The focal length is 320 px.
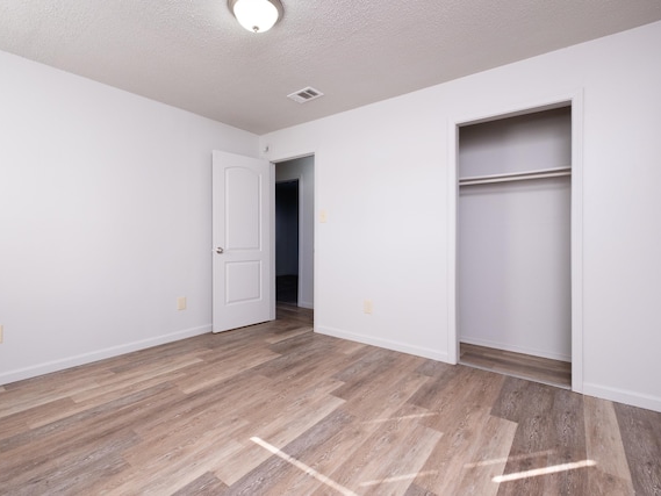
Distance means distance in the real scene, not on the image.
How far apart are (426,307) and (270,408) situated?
1.56 meters

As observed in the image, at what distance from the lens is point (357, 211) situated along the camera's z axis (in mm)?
3266

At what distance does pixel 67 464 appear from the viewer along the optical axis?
1.45 metres

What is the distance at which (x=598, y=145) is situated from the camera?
6.96 ft

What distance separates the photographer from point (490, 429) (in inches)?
68.6

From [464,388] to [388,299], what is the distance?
40.3 inches

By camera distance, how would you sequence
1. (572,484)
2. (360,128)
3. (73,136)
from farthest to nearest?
(360,128)
(73,136)
(572,484)

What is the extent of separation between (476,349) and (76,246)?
3.60 metres

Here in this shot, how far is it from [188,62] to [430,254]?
2.43 metres

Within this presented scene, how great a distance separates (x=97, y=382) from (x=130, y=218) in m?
1.39

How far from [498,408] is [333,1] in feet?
8.34

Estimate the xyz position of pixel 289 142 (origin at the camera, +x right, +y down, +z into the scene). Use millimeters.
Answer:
(-481, -1244, 3788)

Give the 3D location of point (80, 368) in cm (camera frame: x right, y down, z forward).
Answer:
(-197, 95, 251)

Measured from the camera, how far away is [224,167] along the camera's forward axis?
3.51 m

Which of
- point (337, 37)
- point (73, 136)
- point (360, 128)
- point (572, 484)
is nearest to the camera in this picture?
point (572, 484)

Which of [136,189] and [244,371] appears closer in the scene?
[244,371]

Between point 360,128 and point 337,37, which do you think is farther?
point 360,128

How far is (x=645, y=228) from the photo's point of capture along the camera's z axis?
1.98m

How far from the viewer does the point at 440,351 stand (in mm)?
2740

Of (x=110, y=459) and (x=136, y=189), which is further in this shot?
(x=136, y=189)

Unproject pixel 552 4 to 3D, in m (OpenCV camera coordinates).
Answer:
(1.24, -1.36, 1.83)

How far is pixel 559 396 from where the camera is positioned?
2.11m

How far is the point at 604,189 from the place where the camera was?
2.10 metres
